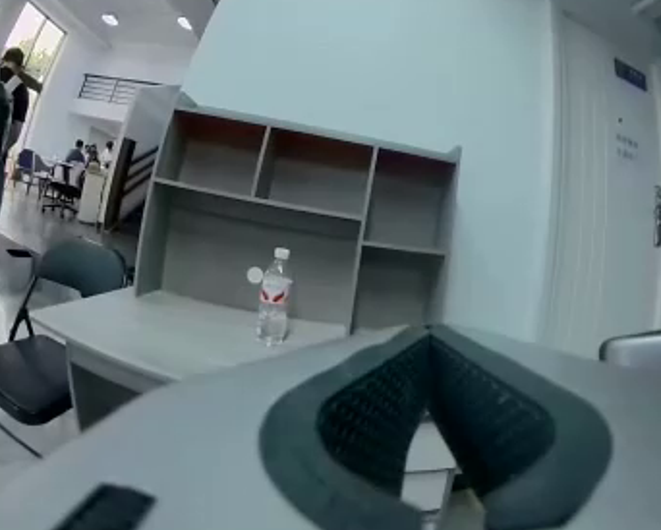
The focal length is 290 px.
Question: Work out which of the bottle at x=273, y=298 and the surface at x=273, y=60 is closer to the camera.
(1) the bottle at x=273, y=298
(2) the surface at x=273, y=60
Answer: 1

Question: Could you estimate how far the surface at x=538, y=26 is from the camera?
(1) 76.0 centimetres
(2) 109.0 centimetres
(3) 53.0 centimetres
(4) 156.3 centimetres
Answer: 1

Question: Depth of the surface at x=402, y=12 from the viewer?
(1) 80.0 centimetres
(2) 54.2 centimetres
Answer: 1

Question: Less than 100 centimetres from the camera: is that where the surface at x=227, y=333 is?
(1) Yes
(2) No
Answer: 1

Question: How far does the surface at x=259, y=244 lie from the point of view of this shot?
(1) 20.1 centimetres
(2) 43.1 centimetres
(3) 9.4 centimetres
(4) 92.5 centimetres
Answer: 4

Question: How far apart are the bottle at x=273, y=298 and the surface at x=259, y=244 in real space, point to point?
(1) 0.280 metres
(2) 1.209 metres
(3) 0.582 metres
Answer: 1

